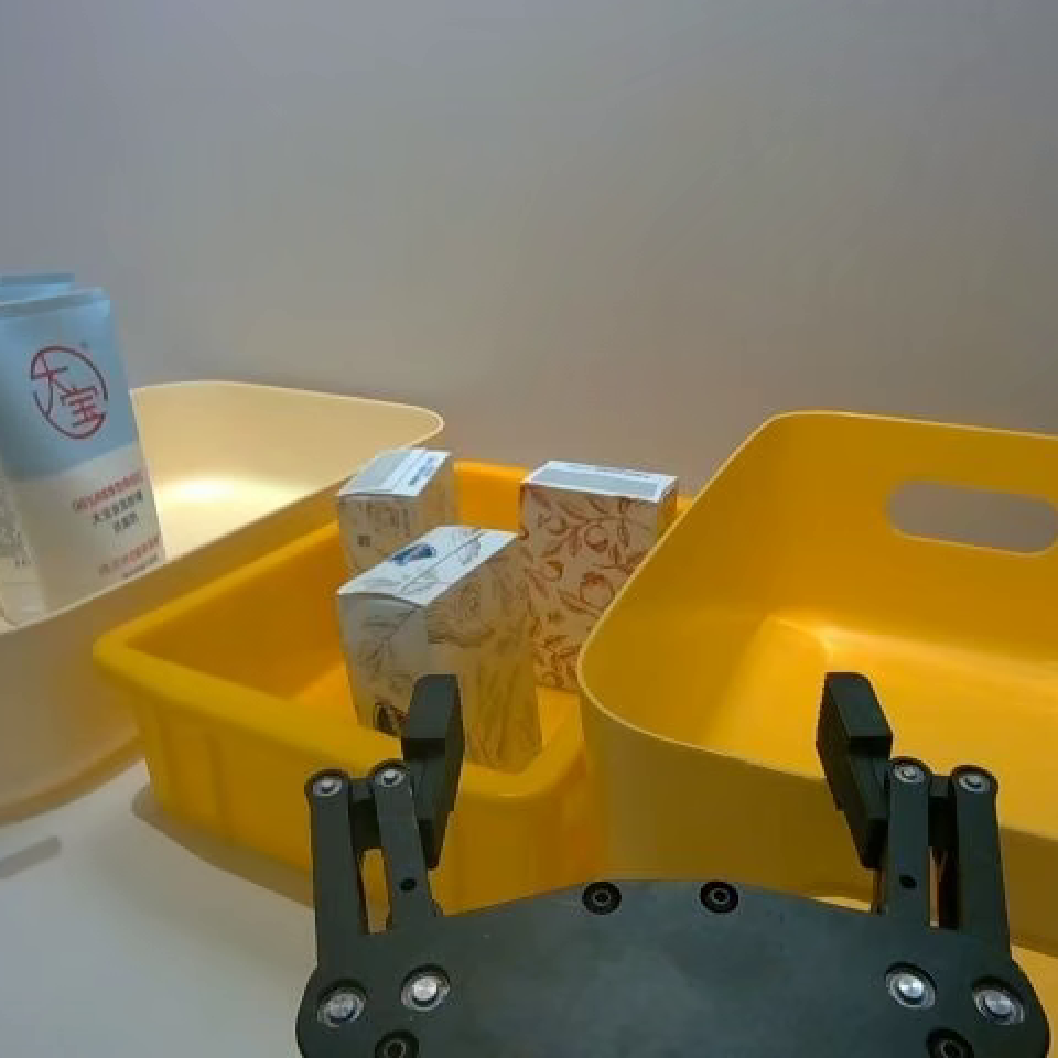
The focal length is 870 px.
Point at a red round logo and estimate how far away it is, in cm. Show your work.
Position in the image: (69, 386)
Edges: (69, 349), (69, 435)
Apparent span = 435 - 349 = 86 px
True span: about 3.6 cm
Distance = focal length * true span / apparent span = 870 * 3.6 / 86 = 36.4 cm
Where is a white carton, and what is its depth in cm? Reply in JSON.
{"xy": [441, 607], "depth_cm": 27.0}
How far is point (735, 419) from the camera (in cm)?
50.4
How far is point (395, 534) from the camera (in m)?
0.36
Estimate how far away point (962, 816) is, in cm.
14.2
